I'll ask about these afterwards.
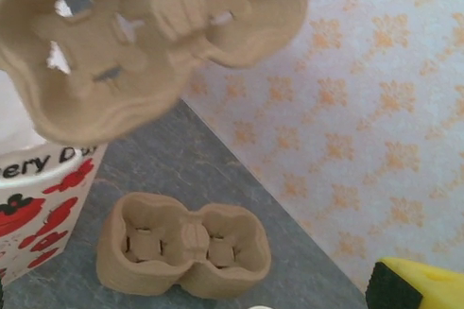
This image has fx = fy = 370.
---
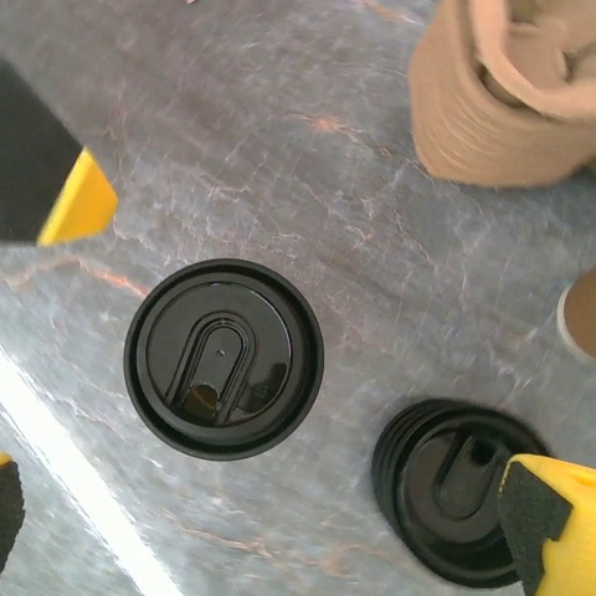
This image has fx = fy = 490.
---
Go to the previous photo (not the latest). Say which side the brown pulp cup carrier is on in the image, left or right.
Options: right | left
left
